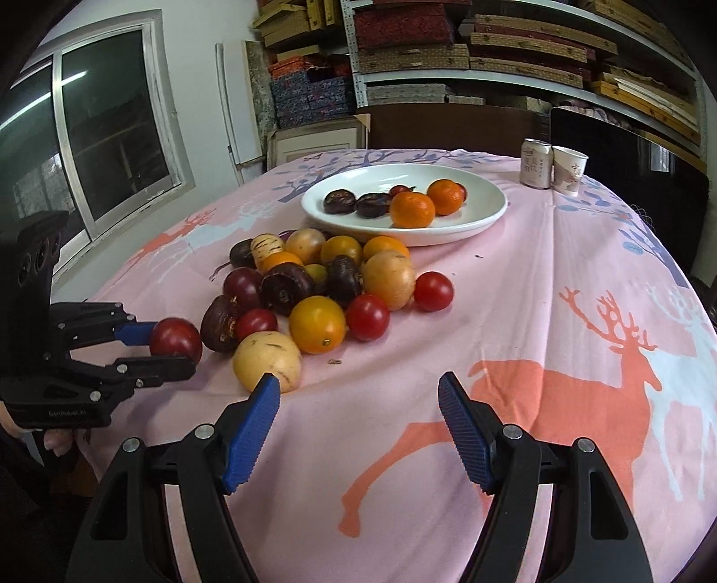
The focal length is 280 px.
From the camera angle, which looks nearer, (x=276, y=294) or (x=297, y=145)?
(x=276, y=294)

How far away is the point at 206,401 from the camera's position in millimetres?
153

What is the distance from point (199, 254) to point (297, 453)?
1.036 feet

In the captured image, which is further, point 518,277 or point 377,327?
point 518,277

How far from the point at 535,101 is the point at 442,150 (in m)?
0.823

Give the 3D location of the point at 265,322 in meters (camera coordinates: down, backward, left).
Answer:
(0.011, -0.181, 0.065)

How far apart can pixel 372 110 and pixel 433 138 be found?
344 millimetres

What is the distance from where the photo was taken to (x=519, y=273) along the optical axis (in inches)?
8.58

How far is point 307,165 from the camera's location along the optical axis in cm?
64.4

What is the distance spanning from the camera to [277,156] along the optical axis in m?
1.411

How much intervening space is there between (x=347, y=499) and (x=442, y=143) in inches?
53.03

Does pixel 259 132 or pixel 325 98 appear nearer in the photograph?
pixel 325 98

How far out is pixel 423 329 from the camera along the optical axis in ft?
0.609

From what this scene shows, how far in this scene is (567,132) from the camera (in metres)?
0.713

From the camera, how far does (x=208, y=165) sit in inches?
46.75

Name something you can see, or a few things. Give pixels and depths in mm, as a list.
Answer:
- pale yellow fruit (266, 361): 147 mm

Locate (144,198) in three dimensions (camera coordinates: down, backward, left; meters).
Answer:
(-0.532, -0.981, 1.076)

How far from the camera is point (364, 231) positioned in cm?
23.8
